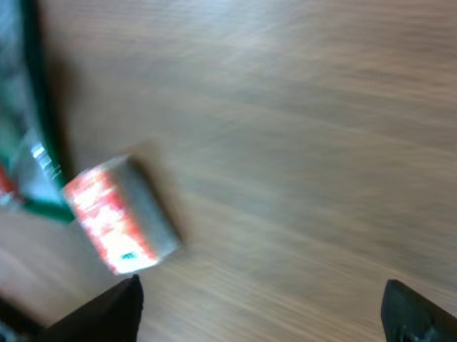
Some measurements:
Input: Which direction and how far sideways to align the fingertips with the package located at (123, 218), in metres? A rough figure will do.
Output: 0.09 metres to the left
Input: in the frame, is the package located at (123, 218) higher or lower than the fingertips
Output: higher
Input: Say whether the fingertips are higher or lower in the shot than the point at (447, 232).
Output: lower
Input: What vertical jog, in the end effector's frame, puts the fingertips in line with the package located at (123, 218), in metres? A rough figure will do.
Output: 0.04 metres down
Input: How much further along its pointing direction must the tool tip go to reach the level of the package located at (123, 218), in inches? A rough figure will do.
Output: roughly 4 inches
